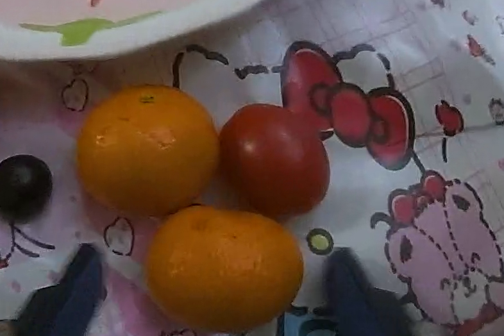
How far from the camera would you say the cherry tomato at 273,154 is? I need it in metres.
0.117 m
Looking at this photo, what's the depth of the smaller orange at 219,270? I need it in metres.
0.097 m
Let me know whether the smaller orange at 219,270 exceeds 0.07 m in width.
no
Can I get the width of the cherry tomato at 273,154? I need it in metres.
0.038 m
